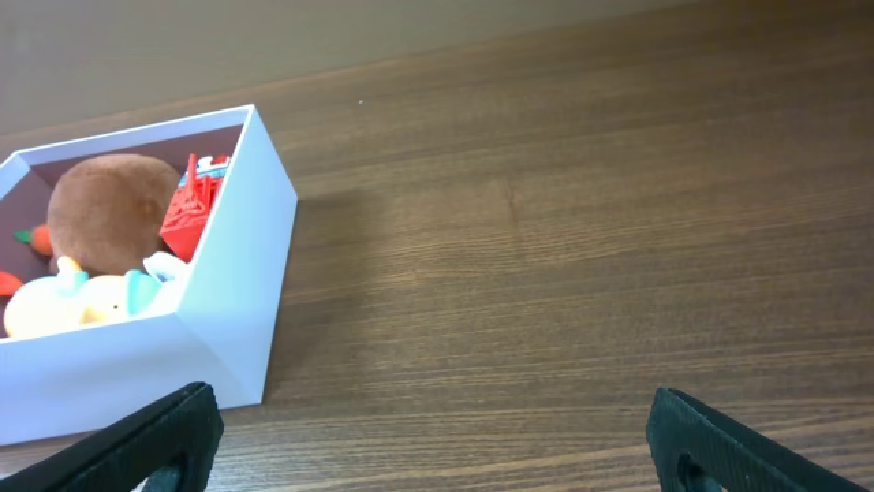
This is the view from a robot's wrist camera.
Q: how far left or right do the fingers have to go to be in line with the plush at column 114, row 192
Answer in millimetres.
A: left 212 mm
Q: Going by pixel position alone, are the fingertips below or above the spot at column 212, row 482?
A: above
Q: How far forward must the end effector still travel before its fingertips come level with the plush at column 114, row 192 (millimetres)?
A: around 205 mm
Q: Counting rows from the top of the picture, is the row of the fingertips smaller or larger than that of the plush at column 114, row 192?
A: larger
